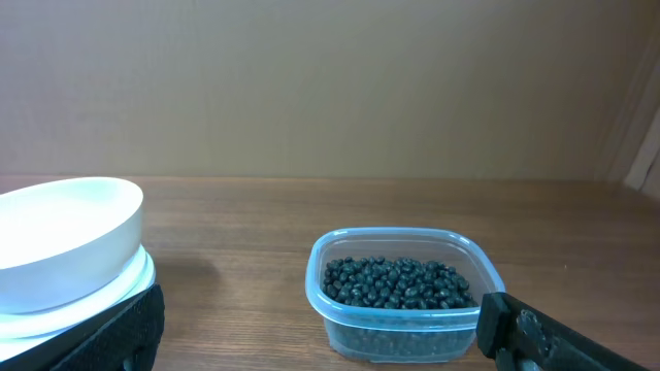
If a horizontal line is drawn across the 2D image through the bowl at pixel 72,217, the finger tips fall below it.
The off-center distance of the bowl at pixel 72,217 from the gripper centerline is 29.5 centimetres to the left.
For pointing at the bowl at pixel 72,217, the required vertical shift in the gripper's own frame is down.
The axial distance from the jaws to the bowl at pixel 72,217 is 25.8 centimetres.
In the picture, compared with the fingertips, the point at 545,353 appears lower.
